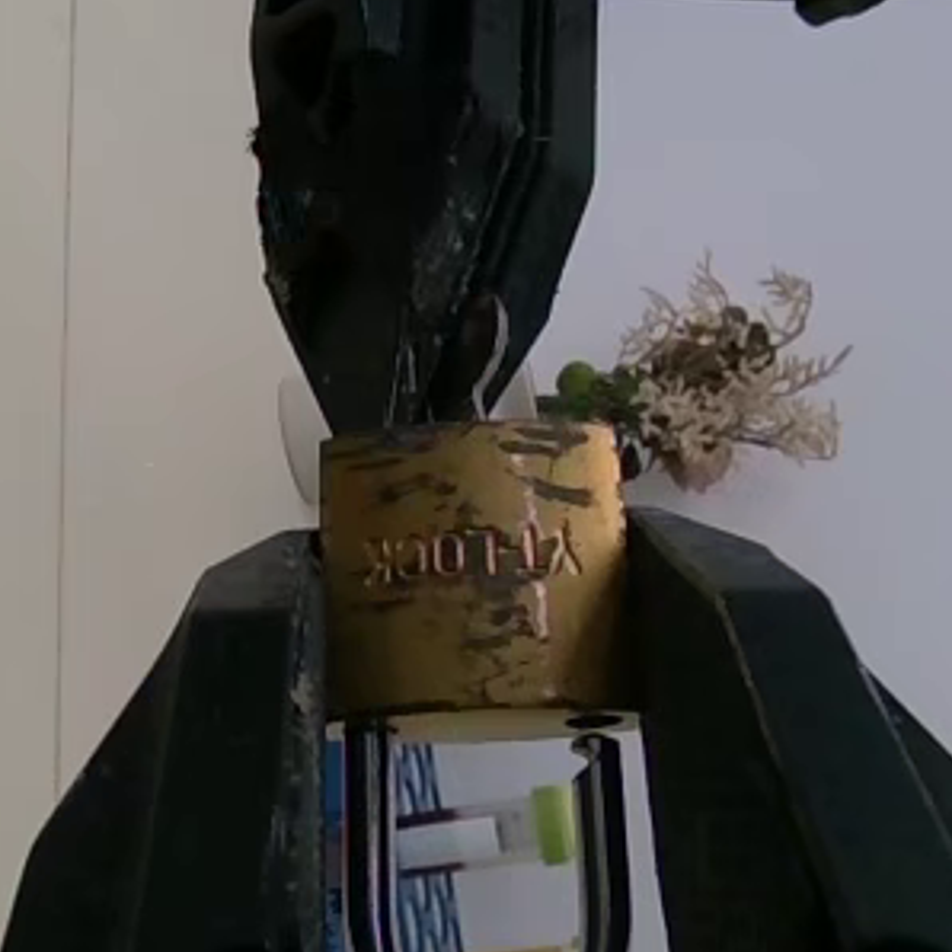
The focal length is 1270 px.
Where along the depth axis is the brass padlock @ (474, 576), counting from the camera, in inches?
3.7 in
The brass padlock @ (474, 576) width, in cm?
2.2 cm
